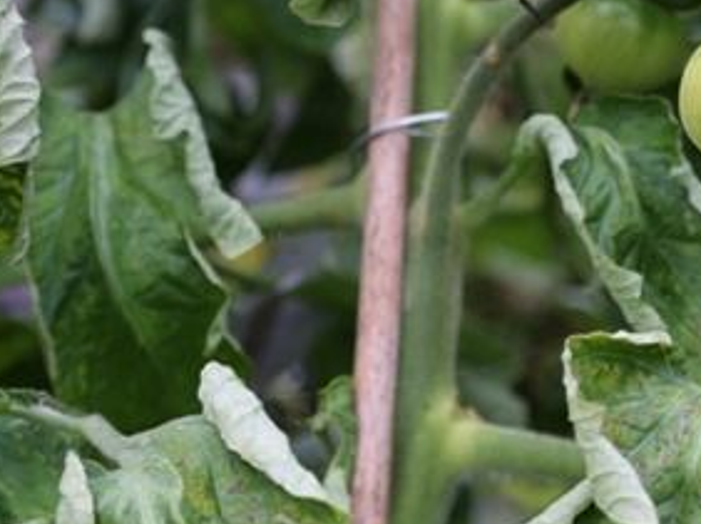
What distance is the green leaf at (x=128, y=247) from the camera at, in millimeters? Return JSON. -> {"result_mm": 762}
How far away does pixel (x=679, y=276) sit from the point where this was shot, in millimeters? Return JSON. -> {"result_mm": 733}
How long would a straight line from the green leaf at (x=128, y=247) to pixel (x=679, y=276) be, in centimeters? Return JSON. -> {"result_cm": 13}
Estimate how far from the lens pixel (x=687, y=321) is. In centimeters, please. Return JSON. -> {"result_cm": 73}
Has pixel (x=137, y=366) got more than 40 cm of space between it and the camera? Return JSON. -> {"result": true}
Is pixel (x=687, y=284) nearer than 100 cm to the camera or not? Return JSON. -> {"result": true}
